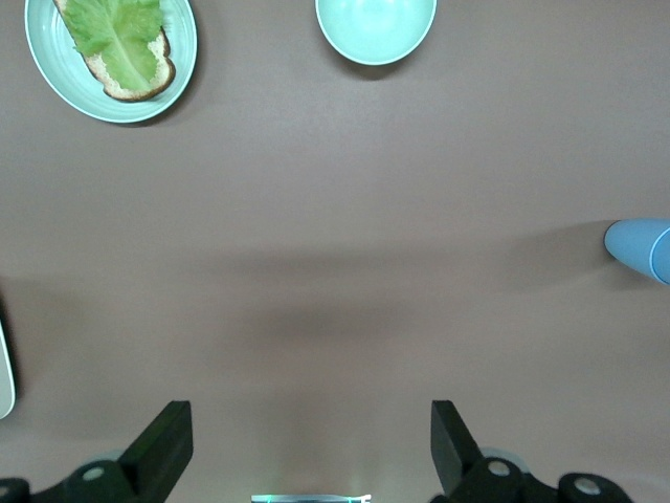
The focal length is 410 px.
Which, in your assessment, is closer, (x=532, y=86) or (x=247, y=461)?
(x=532, y=86)

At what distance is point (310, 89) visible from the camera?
51.5cm

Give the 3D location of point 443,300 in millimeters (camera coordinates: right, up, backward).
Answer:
(151, -63, -582)

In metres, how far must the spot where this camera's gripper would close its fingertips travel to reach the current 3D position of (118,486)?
0.080

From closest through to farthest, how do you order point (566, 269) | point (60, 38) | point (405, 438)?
point (60, 38) → point (566, 269) → point (405, 438)

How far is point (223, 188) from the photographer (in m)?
0.542

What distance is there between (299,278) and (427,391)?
0.261 m

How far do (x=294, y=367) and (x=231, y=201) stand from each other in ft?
0.844

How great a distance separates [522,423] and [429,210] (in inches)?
14.66

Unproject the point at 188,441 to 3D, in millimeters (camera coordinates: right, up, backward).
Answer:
(-55, -68, -148)

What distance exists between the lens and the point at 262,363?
601 millimetres

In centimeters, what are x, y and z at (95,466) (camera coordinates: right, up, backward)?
(-6.3, -5.5, -10.4)

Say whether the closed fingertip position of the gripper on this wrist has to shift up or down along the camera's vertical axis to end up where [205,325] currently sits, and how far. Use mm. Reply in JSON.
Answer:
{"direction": "down", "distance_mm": 38}

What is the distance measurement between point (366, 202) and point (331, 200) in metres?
0.048

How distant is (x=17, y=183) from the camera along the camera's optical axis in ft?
1.763

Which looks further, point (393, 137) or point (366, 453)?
point (366, 453)

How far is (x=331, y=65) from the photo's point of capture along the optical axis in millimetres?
509

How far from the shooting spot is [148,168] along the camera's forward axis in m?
0.535

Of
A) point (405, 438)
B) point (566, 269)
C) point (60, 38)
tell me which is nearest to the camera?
point (60, 38)

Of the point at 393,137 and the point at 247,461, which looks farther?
the point at 247,461

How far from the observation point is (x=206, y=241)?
1.832ft

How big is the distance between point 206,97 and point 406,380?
48.4 centimetres

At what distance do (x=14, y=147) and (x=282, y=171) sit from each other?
1.152ft

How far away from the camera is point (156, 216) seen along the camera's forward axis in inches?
21.63

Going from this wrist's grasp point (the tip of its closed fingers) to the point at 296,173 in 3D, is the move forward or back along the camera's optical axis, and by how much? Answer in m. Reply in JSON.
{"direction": "forward", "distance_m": 0.375}

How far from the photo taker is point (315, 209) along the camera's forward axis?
55.0 centimetres

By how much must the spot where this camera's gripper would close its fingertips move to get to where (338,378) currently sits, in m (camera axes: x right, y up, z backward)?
(0.011, -0.122, -0.444)
